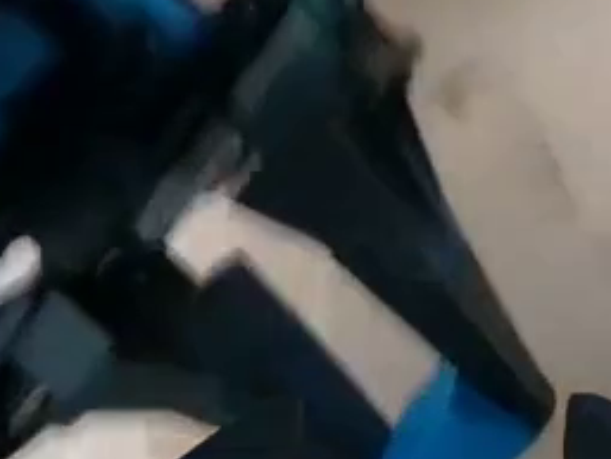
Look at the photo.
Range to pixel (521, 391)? Approx. 5.4 in.
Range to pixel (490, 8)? Approx. 12.3 in.
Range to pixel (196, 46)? Approx. 5.3 in.
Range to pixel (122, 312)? Approx. 6.1 in.
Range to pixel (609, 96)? Approx. 10.3 in.
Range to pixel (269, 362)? Approx. 6.5 in.
